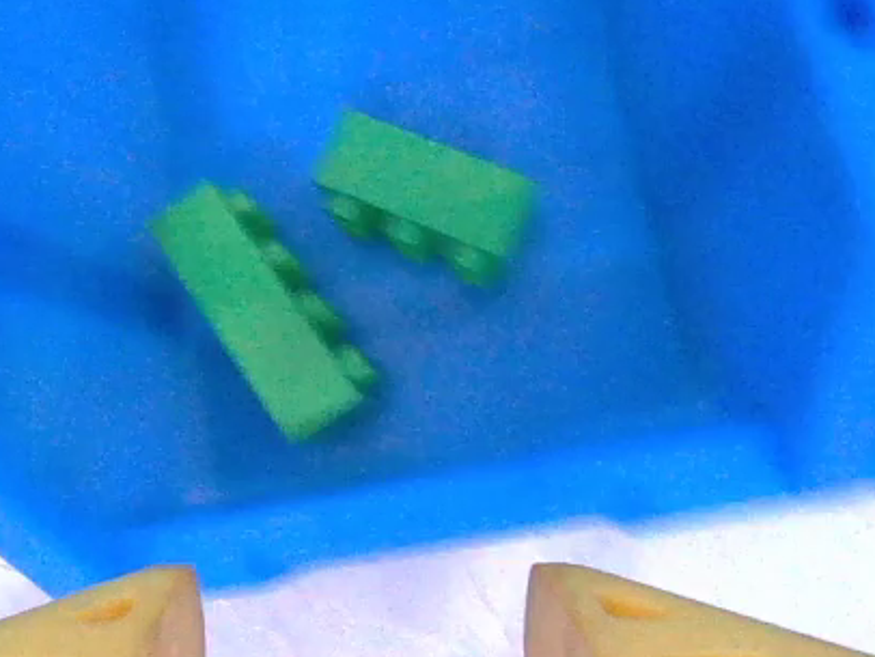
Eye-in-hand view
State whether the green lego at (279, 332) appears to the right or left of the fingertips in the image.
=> Left.
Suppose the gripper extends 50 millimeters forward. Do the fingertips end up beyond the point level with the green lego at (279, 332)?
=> No.
